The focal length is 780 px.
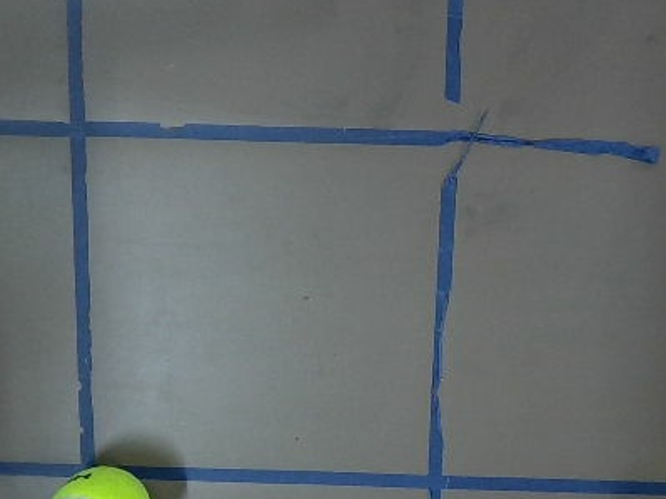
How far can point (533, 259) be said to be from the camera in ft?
1.687

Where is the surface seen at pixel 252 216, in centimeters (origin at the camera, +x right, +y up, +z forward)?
(-5.3, 2.2, 52.5)

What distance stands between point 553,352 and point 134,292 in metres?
0.289

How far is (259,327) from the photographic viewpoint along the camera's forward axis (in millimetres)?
536

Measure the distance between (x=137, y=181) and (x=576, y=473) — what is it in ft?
1.191

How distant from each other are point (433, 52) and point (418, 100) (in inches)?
1.26

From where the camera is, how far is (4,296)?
547 mm

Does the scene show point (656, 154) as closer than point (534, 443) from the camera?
Yes

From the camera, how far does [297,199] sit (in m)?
0.521

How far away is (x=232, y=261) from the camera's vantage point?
53.0 centimetres

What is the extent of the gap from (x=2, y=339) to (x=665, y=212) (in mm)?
459

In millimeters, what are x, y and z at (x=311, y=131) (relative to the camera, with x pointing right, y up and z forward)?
(-14, 78, 514)

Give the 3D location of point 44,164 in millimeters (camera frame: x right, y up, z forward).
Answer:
(-191, 56, 531)

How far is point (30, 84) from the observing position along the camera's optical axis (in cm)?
52.4

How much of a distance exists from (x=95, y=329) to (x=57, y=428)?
7.8 centimetres

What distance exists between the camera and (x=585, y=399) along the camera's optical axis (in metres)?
0.525

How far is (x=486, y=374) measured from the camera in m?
0.528

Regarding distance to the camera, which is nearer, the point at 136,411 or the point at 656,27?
the point at 656,27

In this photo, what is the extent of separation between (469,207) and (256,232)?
14.4 cm

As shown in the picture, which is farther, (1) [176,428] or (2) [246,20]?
(1) [176,428]

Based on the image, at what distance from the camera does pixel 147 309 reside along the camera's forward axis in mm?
540
